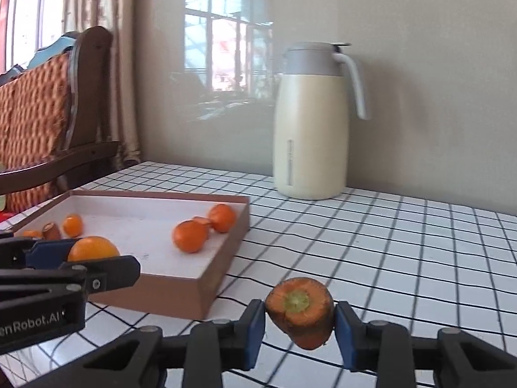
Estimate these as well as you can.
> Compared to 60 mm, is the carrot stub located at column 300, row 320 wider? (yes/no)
no
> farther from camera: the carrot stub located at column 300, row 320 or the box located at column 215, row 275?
the box
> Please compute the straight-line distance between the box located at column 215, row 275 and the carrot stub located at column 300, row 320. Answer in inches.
7.9 in
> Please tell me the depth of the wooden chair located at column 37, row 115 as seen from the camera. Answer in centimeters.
70.4 cm
